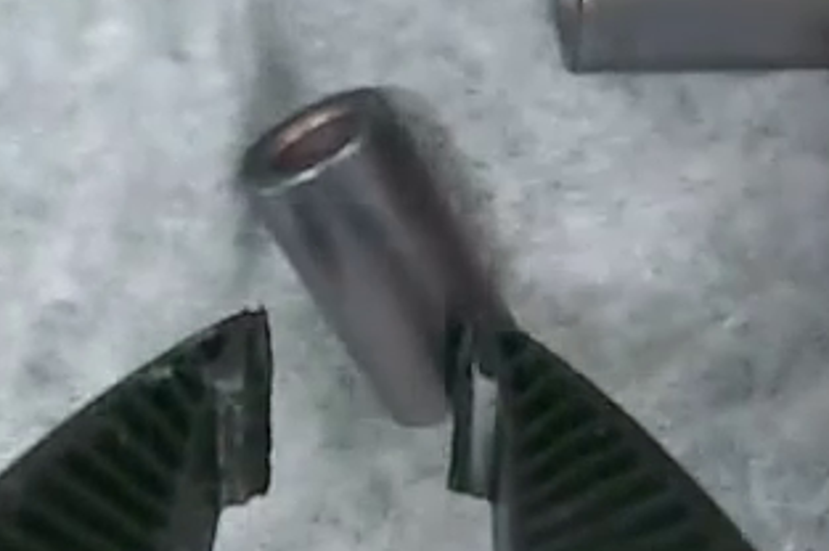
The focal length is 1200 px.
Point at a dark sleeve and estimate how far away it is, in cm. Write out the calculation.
Location: (345, 229)
Endpoints: (296, 111), (447, 341)
Size in the image = √((447 - 296)² + (341 - 111)²) = 275 px
Actual size ≈ 3.3 cm
Depth = focal length × actual size / size in the image = 1200 × 3.3 / 275 = 14.4 cm
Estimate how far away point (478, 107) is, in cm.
14.6
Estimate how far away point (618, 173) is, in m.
0.151
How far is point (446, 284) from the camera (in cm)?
13.9
